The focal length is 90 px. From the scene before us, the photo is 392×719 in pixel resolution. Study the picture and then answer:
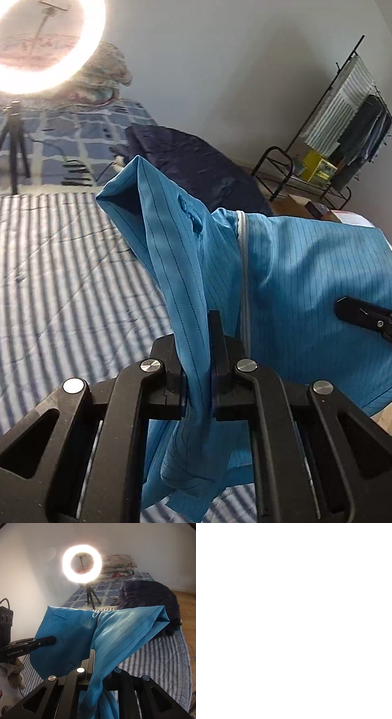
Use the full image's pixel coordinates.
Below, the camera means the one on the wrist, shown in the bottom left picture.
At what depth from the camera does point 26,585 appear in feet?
1.829

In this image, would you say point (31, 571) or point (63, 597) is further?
point (63, 597)

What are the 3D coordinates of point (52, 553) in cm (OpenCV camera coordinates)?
(-52.8, -81.0, 78.1)

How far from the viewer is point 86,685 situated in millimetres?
59

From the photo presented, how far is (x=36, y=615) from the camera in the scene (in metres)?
0.679

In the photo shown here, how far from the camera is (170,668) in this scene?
223mm

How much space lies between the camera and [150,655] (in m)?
0.286

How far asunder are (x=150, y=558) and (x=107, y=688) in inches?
69.47

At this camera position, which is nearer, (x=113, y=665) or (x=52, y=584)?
(x=113, y=665)

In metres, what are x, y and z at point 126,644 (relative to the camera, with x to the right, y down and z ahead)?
(0.023, 0.019, 0.071)

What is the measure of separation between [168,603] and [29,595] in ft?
3.002

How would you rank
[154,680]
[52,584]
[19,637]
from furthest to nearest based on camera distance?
1. [52,584]
2. [19,637]
3. [154,680]

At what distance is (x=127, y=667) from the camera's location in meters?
0.286

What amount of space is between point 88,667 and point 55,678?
3.1 cm

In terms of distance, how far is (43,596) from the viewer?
75.0 centimetres

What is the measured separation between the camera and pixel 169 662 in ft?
0.782

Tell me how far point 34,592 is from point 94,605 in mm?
546
